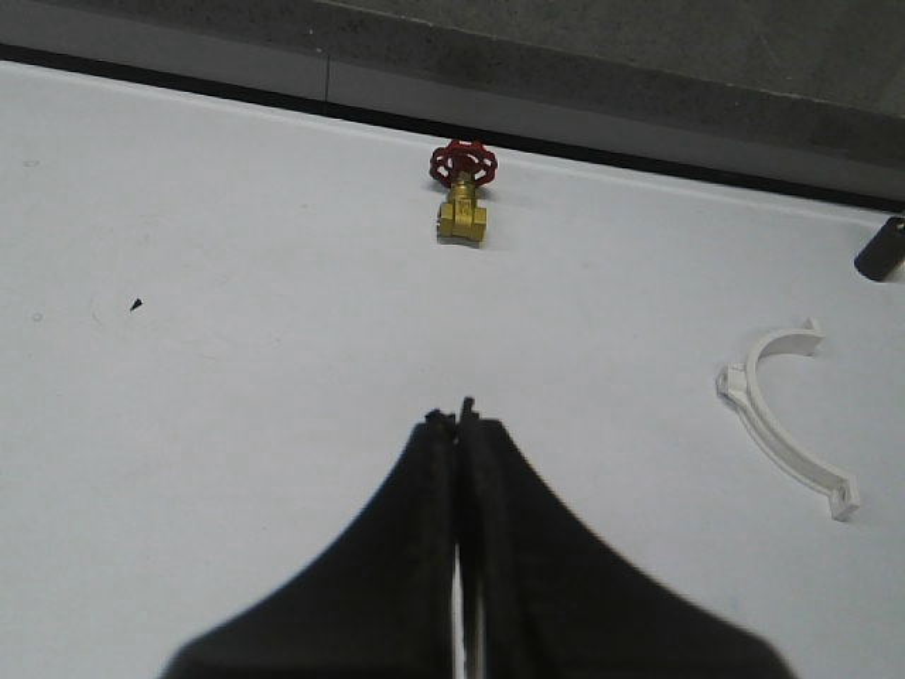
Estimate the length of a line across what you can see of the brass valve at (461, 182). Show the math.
Physical size ≈ 7.5 cm
Opposite edges: (453, 239), (467, 141)
Size in pixels = sqrt((467 - 453)^2 + (239 - 141)^2) = 99 px
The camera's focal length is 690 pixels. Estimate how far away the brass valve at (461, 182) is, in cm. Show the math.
Depth = focal length * physical size / size in pixels = 690 * 7.5 / 99 = 52.3 cm
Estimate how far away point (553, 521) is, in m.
0.087
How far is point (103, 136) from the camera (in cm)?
50.5
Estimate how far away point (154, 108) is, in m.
0.539
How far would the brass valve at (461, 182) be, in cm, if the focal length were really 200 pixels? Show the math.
Depth = focal length * physical size / size in pixels = 200 * 7.5 / 99 = 15.2 cm
